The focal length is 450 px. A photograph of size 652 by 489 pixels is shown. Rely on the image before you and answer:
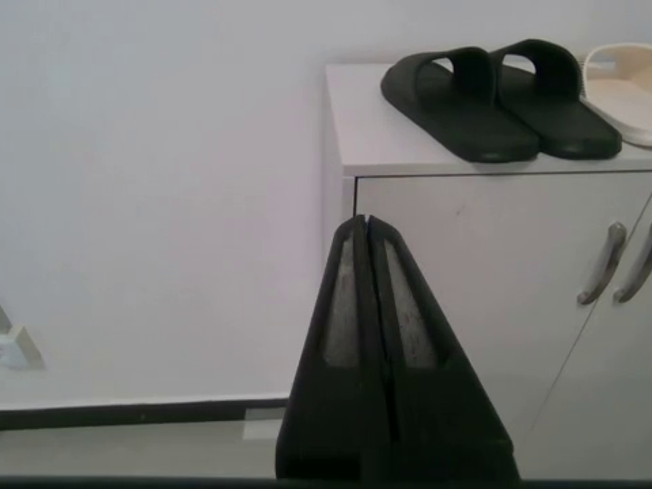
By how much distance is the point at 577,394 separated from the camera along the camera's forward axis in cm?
44.1

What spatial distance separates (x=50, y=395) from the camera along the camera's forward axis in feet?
2.380

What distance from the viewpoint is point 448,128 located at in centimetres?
28.3

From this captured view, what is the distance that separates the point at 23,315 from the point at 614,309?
2.355 ft

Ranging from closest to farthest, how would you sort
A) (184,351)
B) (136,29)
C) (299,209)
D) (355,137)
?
(355,137)
(136,29)
(299,209)
(184,351)

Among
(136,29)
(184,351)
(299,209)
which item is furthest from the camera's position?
(184,351)

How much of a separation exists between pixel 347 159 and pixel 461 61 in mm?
149

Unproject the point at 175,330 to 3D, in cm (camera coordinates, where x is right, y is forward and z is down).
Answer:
(-22.5, 65.8, 12.9)

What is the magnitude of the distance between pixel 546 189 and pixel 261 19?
31.3 cm

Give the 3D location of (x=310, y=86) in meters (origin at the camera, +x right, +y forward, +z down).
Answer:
(-0.018, 0.469, -0.167)

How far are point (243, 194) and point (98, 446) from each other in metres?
0.544

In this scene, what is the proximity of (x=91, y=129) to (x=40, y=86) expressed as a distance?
0.198ft

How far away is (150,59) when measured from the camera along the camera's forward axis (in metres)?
0.444

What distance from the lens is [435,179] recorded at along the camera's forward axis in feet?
0.886

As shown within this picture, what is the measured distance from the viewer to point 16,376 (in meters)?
0.694

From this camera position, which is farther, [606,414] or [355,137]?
[606,414]

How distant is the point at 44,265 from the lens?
0.573m

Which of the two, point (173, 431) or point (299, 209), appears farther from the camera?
point (173, 431)

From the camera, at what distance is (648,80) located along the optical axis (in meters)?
0.355

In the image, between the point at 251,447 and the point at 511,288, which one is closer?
the point at 511,288

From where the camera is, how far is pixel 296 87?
0.469 m

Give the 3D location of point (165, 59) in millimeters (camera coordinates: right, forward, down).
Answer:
(-162, 445, -186)

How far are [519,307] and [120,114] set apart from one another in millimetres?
437
